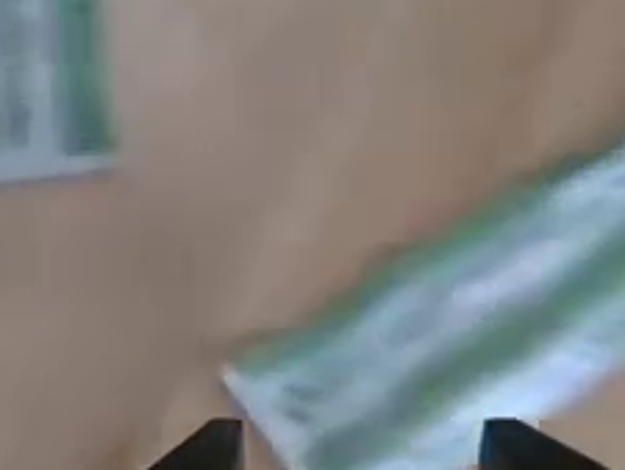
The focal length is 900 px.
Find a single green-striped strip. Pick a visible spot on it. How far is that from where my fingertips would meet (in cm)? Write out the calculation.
Where the fingertips would meet: pixel (372, 450), depth ~ 10.9 cm
Single green-striped strip: pixel (487, 326), depth ~ 14.9 cm
Ahead = object depth - fingertip depth = 14.9 - 10.9 = 4.0 cm
Right of the fingertips ~ 2.3 cm
Down from the fingertips ~ -1.4 cm
Straight-line distance = sqrt(ahead**2 + right**2 + down**2) = sqrt(4.0**2 + 2.3**2 + (-1.4)**2) = 4.8 cm
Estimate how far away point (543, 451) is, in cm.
9.4
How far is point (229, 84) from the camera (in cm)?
14.1
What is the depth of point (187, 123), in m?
0.140
